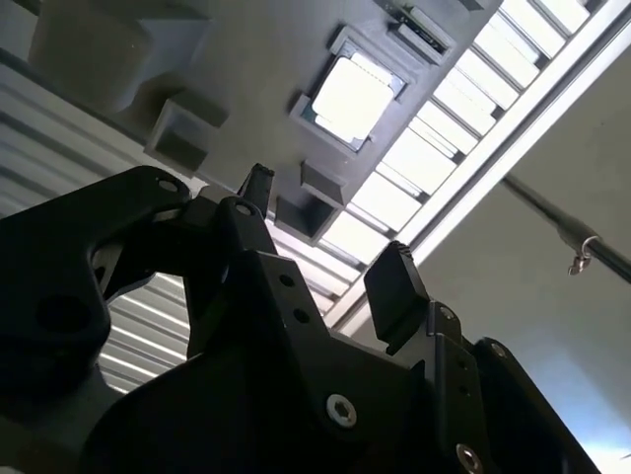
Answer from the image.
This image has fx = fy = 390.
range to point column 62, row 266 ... 6.7 cm.
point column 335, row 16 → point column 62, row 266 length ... 22.8 cm.
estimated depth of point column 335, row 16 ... 23.7 cm.
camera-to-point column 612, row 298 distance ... 147.8 cm.
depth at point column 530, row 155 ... 116.5 cm.
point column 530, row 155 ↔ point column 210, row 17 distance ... 117.8 cm.
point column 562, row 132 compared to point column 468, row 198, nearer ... Point column 468, row 198.
